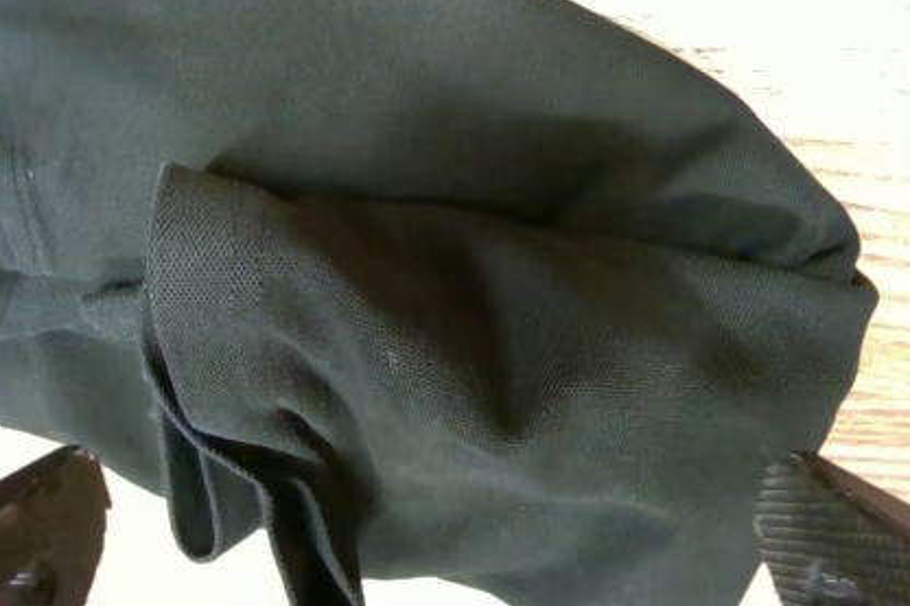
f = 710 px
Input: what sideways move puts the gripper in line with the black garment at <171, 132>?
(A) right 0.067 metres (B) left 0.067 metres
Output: (B) left 0.067 metres
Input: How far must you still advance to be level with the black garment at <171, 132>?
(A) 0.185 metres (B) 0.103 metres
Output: (B) 0.103 metres
